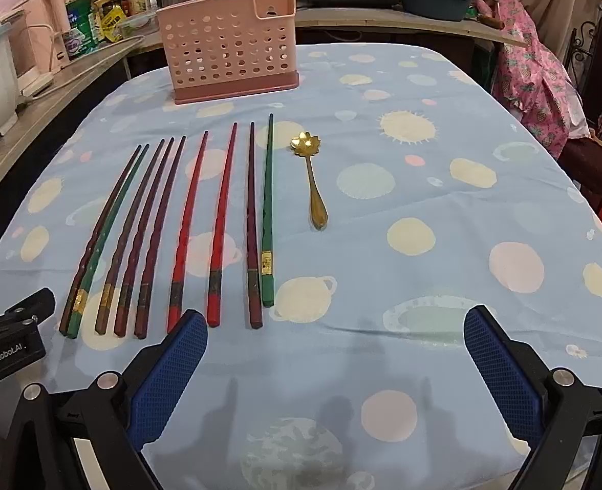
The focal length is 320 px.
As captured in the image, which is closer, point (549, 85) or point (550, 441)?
point (550, 441)

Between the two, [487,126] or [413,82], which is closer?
[487,126]

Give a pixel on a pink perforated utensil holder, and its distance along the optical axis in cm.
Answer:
(231, 43), 34.6 cm

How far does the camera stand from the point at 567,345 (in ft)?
0.482

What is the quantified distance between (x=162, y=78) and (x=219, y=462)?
0.613 m

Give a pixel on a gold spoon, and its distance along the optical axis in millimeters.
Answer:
(310,181), 270 millimeters

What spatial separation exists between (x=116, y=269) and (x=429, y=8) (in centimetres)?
94.9

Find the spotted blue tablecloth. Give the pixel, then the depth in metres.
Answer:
[437,238], 0.217 metres

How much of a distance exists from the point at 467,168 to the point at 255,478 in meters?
0.299

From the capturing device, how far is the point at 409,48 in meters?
0.530

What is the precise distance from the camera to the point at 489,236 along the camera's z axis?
21.3cm

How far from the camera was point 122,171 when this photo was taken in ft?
1.026

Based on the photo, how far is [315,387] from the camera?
162 millimetres

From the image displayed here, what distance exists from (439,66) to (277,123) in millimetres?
336

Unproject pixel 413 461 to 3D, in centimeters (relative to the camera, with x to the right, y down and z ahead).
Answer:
(5.3, 11.3, 12.8)

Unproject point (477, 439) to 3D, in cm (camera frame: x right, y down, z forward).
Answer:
(9.0, 10.7, 12.8)

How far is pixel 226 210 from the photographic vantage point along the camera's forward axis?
25.6 centimetres

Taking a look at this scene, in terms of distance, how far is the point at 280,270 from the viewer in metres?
0.215

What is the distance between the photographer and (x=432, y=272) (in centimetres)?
20.0

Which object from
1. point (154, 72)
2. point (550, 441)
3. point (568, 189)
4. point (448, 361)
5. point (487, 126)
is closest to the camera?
point (550, 441)
